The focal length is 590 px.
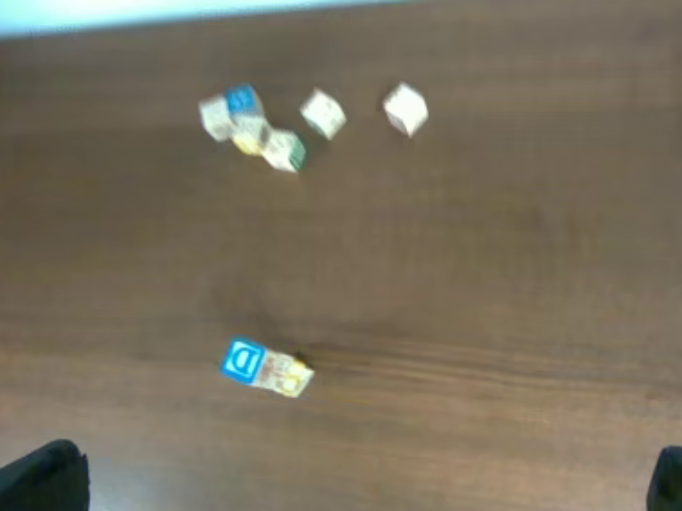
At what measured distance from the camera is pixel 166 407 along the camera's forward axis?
58.8 cm

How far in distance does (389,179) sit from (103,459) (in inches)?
15.87

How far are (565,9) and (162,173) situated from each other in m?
0.472

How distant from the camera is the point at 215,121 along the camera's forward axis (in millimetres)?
642

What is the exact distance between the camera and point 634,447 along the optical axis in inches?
18.07

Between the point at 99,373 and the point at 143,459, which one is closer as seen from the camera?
the point at 143,459

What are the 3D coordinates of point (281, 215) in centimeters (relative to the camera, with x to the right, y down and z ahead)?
(-6.1, -4.2, 61.7)

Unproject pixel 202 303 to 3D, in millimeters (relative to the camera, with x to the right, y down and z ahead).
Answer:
(-143, 50, 612)

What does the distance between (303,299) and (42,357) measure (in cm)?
30.5

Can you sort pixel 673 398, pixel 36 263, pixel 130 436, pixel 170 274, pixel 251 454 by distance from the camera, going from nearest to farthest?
1. pixel 673 398
2. pixel 251 454
3. pixel 130 436
4. pixel 170 274
5. pixel 36 263

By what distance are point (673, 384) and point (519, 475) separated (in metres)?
0.148

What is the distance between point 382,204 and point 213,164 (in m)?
0.205

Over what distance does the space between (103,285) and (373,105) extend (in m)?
0.355

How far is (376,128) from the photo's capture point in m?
0.616

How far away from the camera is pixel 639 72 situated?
55.2 centimetres

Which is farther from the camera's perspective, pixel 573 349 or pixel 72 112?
pixel 72 112

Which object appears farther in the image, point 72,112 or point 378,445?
point 72,112

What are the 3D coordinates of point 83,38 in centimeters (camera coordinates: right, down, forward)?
(-33.8, -28.6, 78.2)

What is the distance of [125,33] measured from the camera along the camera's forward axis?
763 mm

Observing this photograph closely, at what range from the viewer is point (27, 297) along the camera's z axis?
67.9 cm

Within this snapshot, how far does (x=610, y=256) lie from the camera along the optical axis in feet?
1.670

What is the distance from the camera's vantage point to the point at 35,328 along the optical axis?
0.664m

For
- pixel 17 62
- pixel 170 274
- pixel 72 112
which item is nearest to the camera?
pixel 170 274
